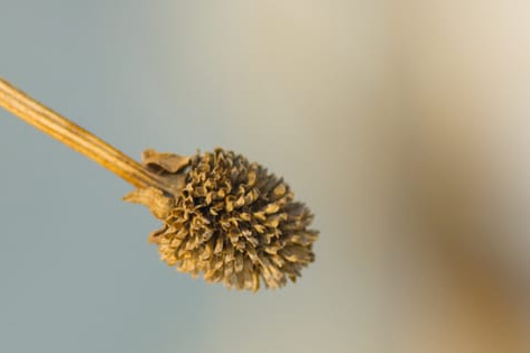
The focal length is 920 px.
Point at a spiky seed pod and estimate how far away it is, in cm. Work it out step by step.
Location: (229, 221)
Opposite edges: (143, 163), (312, 259)
Apparent size = sqrt((312 - 143)^2 + (259 - 163)^2) = 194 px
Physical size: about 1.8 cm
Distance from the camera = focal length * physical size / apparent size = 920 * 1.8 / 194 = 8.5 cm
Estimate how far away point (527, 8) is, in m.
0.110
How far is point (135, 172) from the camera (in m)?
0.085
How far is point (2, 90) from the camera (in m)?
0.084
